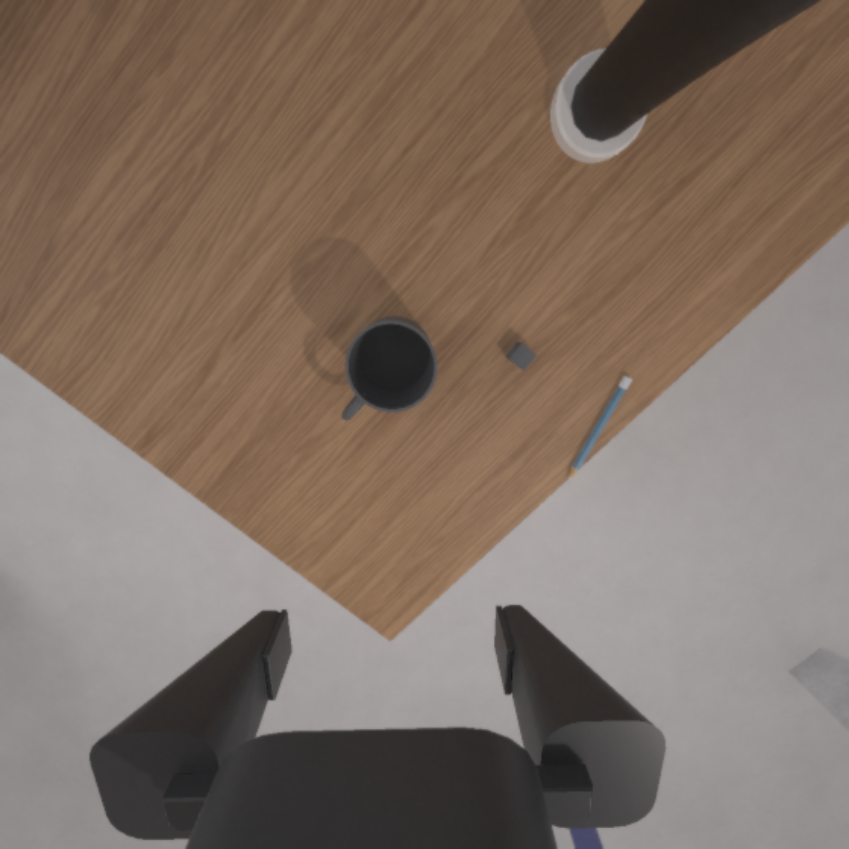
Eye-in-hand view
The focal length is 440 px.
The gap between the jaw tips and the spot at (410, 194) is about 429 mm.
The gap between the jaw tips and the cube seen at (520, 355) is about 377 mm.
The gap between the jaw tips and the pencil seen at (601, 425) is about 432 mm.
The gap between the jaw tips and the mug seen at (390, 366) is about 371 mm.
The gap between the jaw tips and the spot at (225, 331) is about 428 mm.
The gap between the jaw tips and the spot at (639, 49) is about 380 mm.
